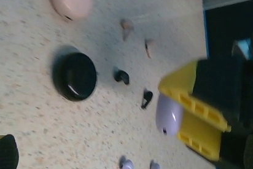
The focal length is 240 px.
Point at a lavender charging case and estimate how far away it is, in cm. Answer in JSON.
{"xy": [169, 113], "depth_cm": 19.7}
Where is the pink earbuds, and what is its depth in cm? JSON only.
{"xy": [126, 26], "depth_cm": 35.1}
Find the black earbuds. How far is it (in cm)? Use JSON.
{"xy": [122, 76], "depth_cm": 31.4}
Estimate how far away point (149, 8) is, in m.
0.447
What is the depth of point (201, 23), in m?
0.803
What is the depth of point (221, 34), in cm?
88.0
